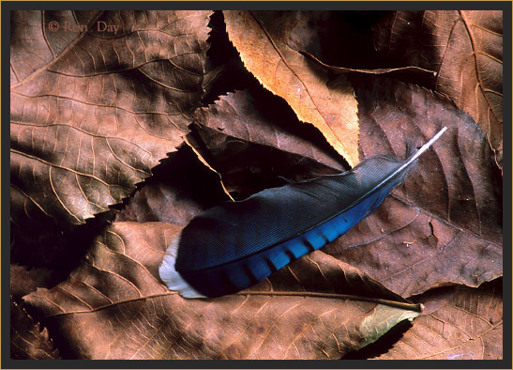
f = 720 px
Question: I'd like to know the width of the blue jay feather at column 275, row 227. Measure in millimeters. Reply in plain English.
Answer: Width-wise, the blue jay feather at column 275, row 227 comes in at 17 millimeters.

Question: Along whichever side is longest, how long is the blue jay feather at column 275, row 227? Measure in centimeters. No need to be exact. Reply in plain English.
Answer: Along its longest axis, the blue jay feather at column 275, row 227 measures 7 centimeters.

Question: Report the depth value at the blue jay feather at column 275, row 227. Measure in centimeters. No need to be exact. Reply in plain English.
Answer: The estimated depth of the blue jay feather at column 275, row 227 from the camera is 16 centimeters.

